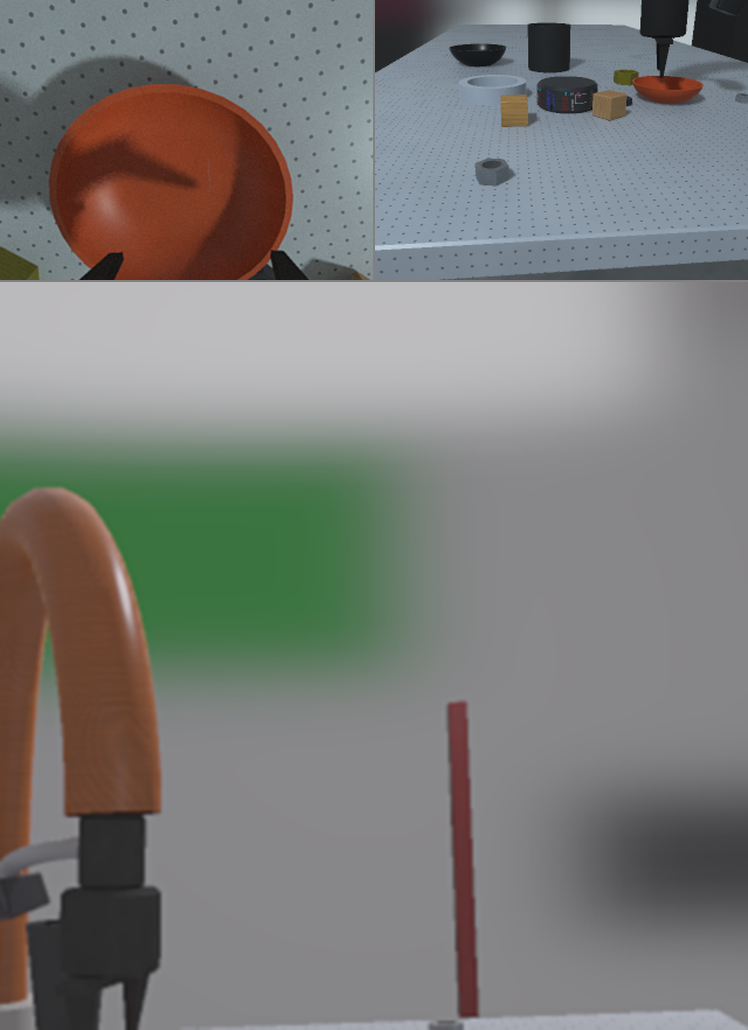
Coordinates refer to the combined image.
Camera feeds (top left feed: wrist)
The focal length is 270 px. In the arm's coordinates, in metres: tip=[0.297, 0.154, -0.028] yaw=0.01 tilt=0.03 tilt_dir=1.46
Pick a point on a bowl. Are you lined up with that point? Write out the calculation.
Bowl: pixel (171, 190)
Spot straight below the gripper: (202, 206)
Offset right in the picture ≈ -0.016 m
Offset up in the picture ≈ 0.009 m
Picture right, in the arm's axes = (cos(yaw), sin(yaw)) = (cos(0.01), sin(0.01)) = (1.000, 0.010)
Picture up, in the arm's axes = (-sin(yaw), cos(yaw)) = (-0.010, 1.000)
Move = offset right × picture right + offset up × picture up = -0.016 × (1.000, 0.010) + 0.009 × (-0.010, 1.000) = (-0.016, 0.009) m
New position = tip + move = (0.297, 0.154) + (-0.016, 0.009) = (0.281, 0.163) m
Length of the move = √((-0.016)² + 0.009²) = 0.018 m
Lined up (within 0.02 m)? 0.018 < 0.02, so yes
